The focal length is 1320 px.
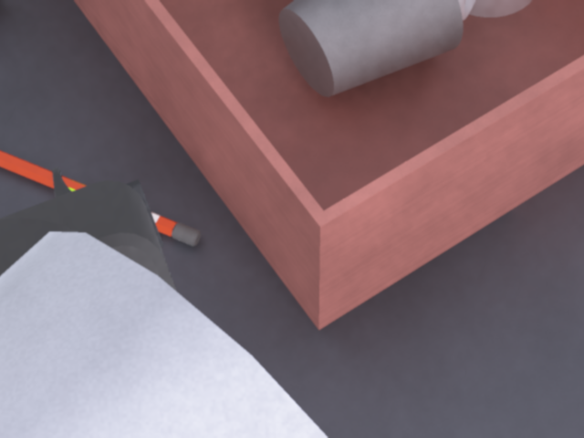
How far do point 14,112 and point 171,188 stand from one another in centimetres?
11.0

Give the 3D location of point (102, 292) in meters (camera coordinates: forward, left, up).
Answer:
(0.215, 0.031, -0.012)

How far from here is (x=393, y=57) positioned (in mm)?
748

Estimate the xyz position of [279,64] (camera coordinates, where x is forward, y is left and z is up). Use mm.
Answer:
(802, 7, 94)

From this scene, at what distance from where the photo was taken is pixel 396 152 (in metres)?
0.77

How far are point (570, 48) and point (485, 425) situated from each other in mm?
249

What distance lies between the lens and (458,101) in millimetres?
787

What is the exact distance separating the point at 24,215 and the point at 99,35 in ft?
1.44

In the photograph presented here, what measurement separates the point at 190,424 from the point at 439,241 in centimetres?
53.2

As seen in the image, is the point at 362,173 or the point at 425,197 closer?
the point at 425,197

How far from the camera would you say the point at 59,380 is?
0.674 feet

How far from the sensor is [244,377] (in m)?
0.21

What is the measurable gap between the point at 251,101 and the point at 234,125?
0.453 feet

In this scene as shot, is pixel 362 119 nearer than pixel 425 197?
No

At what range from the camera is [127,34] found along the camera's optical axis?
2.469ft

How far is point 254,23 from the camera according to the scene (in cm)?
81.7

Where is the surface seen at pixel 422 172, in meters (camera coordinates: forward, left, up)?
(0.637, -0.063, 0.023)

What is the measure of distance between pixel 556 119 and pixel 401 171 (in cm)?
10.7

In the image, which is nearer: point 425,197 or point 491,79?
point 425,197

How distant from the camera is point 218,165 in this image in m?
0.73

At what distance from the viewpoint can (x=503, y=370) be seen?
2.325 feet
